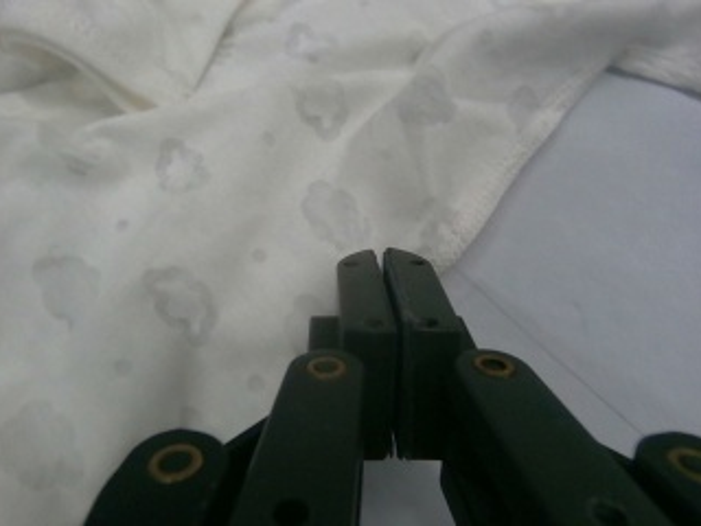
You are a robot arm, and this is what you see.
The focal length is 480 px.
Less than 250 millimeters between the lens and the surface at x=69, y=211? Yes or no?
yes

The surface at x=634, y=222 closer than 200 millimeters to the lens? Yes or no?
yes

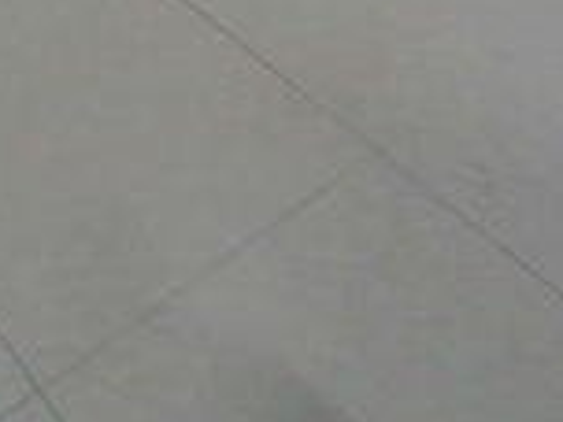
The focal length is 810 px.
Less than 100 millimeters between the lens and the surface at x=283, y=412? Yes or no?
no

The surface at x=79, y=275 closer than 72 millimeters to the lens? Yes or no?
no

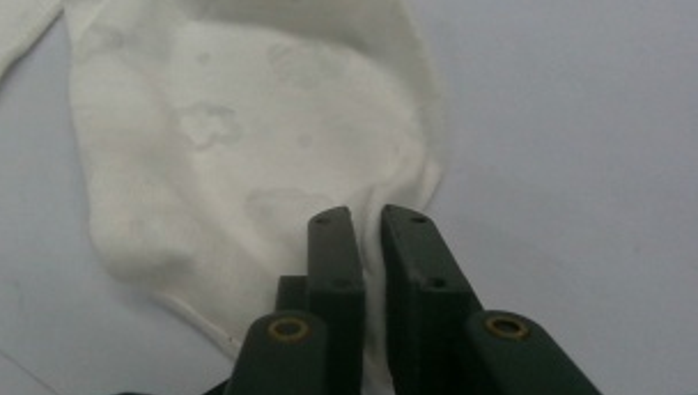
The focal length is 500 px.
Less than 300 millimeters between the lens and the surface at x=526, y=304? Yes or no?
yes

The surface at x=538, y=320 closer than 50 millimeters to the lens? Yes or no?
no

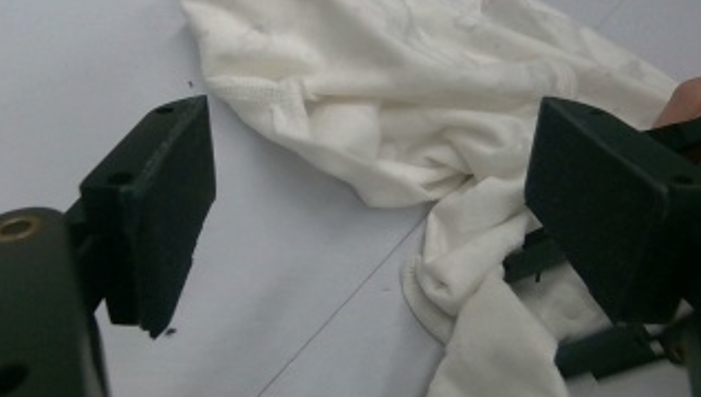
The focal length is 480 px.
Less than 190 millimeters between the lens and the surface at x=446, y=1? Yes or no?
no

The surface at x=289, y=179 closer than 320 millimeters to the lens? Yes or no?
yes

